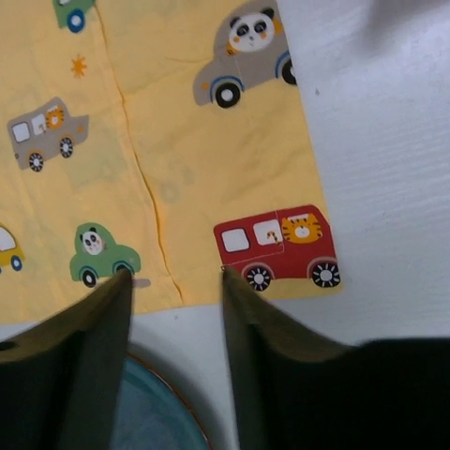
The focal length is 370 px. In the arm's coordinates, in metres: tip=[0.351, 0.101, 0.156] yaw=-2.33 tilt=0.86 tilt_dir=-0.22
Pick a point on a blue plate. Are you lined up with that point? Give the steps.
Blue plate: at (153, 419)
Where the gripper would land if it went straight down: (275, 229)
Offset right in the image ≈ -0.106 m
Offset up in the image ≈ -0.182 m
Image right, in the arm's axes = (cos(yaw), sin(yaw)) = (cos(-2.33), sin(-2.33)) = (-0.688, -0.725)
Image up, in the arm's axes = (-sin(yaw), cos(yaw)) = (0.725, -0.688)
Move = offset right * image right + offset up * image up = -0.106 * (-0.688, -0.725) + (-0.182) * (0.725, -0.688) = (-0.059, 0.202) m
Goal = tip + move = (0.351, 0.101) + (-0.059, 0.202) = (0.292, 0.303) m
Distance to move = sqrt((-0.059)^2 + 0.202^2) = 0.210 m
Lined up (within 0.02 m)? 0.210 >= 0.02, so no
